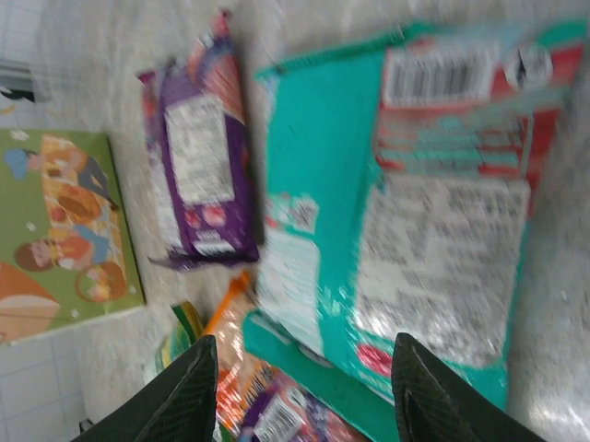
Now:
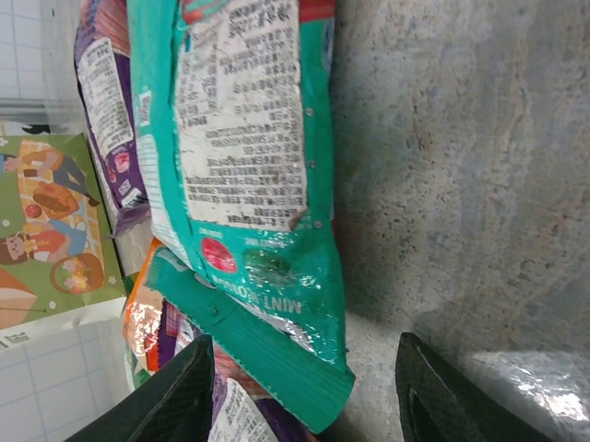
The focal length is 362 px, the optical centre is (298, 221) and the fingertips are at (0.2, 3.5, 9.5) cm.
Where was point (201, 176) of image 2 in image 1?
[385, 301]
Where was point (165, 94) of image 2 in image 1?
[346, 219]
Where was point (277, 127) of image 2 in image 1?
[487, 292]
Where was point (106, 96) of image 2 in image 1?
[208, 151]
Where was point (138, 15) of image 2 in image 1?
[305, 131]
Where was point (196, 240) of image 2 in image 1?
[353, 343]
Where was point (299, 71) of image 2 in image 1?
[518, 258]
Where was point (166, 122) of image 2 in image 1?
[342, 241]
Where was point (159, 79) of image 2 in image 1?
[339, 203]
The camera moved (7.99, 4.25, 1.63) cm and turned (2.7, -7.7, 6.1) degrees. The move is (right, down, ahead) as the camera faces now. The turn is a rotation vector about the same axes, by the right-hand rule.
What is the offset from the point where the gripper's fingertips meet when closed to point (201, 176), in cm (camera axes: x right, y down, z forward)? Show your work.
In image 1: (385, 301)
Lens distortion: small
Without the rotation = (385, 301) rotated by (-2.7, 7.7, -6.1) degrees = (449, 310)
Parallax in x = 449 - 201 = 248 px
Pixels from centre = 449 - 298 = 151 px
Depth = (focal length * move right - pixels from centre * move ahead) / parallax = (362 * 7.99 - 151 * 1.63) / 248 = (2892.38 - 246.13) / 248 = 2646.25 / 248 = 10.7 cm
Right of the camera = (x - centre x) * depth / focal length = (201 - 298) * 10.7 / 362 = -2.9 cm
Down from the camera = (y - centre y) * depth / focal length = (176 - 221) * 10.7 / 362 = -1.3 cm
Offset = (right, down, depth) - fingertips = (-2.9, -1.3, 10.7) - (0.2, 3.5, 9.5) = (-3.1, -4.8, 1.2) cm
Would the fingertips close on that exact spot? no
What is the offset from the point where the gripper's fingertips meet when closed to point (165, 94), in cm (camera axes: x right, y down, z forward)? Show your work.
In image 1: (346, 219)
Lens distortion: small
Without the rotation = (346, 219) rotated by (-2.7, 7.7, -6.1) degrees = (397, 228)
Parallax in x = 397 - 165 = 232 px
Pixels from centre = 397 - 298 = 99 px
Depth = (focal length * move right - pixels from centre * move ahead) / parallax = (362 * 7.99 - 99 * 1.63) / 232 = (2892.38 - 161.37) / 232 = 2731.01 / 232 = 11.8 cm
Right of the camera = (x - centre x) * depth / focal length = (165 - 298) * 11.8 / 362 = -4.3 cm
Down from the camera = (y - centre y) * depth / focal length = (94 - 221) * 11.8 / 362 = -4.1 cm
Offset = (right, down, depth) - fingertips = (-4.3, -4.1, 11.8) - (0.2, 3.5, 9.5) = (-4.5, -7.6, 2.3) cm
Would the fingertips close on that exact spot? no
